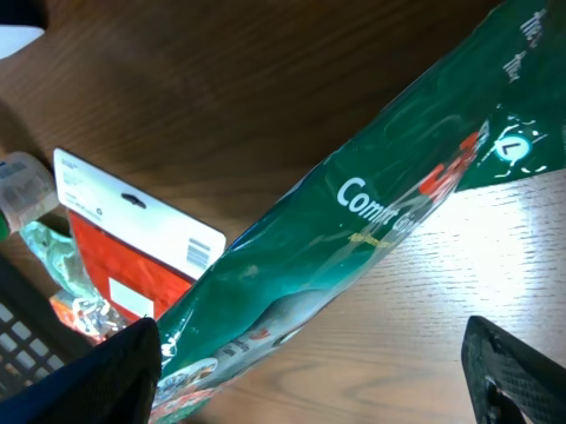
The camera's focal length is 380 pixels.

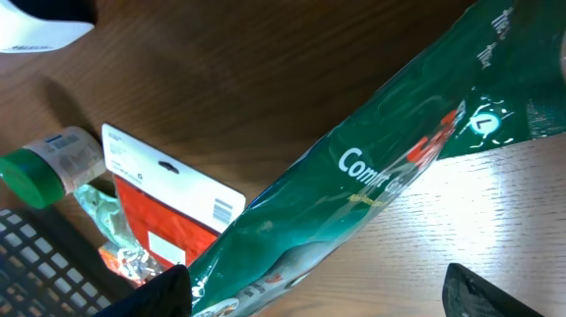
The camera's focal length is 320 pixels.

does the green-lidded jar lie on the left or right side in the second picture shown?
left

